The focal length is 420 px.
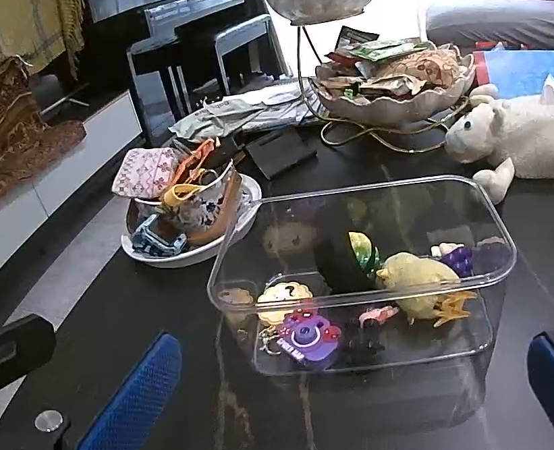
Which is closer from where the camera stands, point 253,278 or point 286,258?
point 253,278

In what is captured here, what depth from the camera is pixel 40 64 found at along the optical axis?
144.7 cm

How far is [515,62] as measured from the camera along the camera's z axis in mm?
576

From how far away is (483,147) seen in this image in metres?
0.50

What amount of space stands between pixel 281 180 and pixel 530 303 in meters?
0.41

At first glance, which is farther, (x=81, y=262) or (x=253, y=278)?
(x=81, y=262)

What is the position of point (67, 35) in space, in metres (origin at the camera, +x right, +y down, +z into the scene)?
(-0.972, -0.806, 1.538)

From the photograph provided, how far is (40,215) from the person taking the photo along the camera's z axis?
4.301 feet

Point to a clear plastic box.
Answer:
(494, 227)

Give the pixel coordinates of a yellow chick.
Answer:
[421,276]

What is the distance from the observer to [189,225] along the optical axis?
521 millimetres

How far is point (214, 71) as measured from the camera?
205.4 centimetres

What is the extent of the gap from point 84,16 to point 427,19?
1.62 meters

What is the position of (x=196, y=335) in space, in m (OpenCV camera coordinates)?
(-0.085, 0.113, 0.414)

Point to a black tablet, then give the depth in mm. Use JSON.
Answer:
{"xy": [282, 156], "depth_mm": 664}

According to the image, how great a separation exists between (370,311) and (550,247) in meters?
0.25

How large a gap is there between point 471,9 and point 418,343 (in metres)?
1.85

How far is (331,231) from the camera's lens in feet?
1.38

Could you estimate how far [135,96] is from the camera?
5.690 ft

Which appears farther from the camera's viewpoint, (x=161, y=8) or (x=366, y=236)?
(x=161, y=8)
